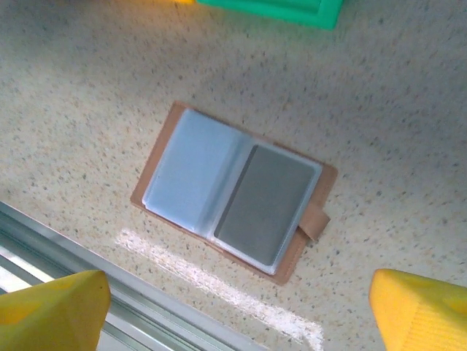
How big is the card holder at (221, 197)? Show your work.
Real size ~ 16.4 cm
Edge pixels: (150, 155), (321, 232)
Apparent size = sqrt((321 - 150)**2 + (232 - 155)**2) = 188 px
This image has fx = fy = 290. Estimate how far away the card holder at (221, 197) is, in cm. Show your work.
Distance = focal length * real size / apparent size = 290 * 16.4 / 188 = 25.3 cm
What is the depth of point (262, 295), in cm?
23.9
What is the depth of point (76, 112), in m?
0.294
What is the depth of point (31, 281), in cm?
28.9
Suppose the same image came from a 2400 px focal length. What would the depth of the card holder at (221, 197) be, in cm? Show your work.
Distance = focal length * real size / apparent size = 2400 * 16.4 / 188 = 209.4 cm
